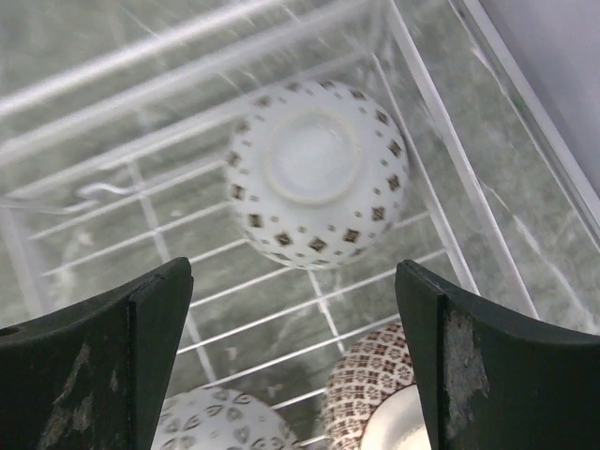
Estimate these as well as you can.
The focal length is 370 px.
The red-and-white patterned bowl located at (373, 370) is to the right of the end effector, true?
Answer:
yes
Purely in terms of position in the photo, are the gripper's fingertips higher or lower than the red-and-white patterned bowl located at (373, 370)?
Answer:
higher
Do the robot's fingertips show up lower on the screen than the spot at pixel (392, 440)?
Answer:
no
